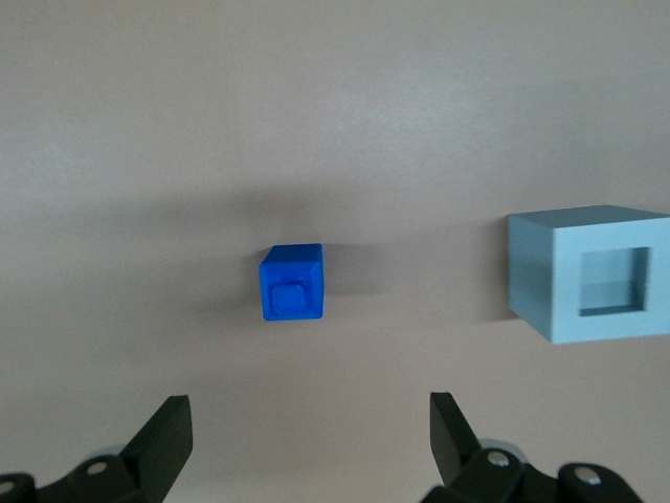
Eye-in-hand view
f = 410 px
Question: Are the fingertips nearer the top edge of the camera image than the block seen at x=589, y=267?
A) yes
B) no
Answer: B

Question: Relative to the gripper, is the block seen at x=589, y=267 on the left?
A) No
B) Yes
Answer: A

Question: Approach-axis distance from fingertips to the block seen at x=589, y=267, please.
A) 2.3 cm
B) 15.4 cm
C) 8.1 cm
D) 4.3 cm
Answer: B

